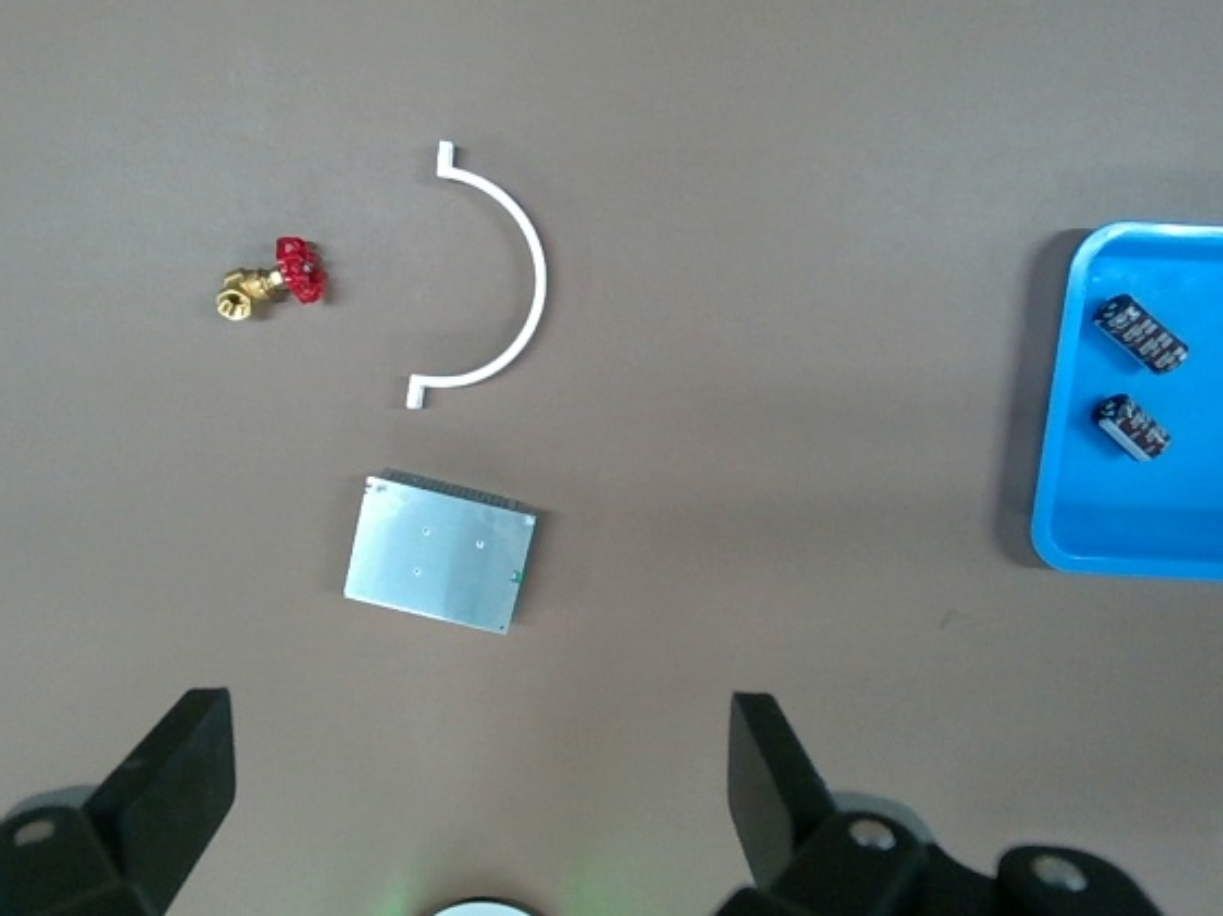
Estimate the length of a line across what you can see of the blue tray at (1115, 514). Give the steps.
True size ≈ 26.2 cm
Edge pixels: (1127, 223), (1127, 573)
Apparent size = 573 − 223 = 350 px
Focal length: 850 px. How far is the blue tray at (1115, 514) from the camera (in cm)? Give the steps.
Distance from the camera = focal length × true size / apparent size = 850 × 26.2 / 350 = 63.6 cm
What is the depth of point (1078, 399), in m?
0.649
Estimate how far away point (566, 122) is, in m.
0.625
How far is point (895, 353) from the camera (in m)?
0.648
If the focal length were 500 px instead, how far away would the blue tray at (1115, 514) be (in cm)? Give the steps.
Distance from the camera = focal length × true size / apparent size = 500 × 26.2 / 350 = 37.4 cm
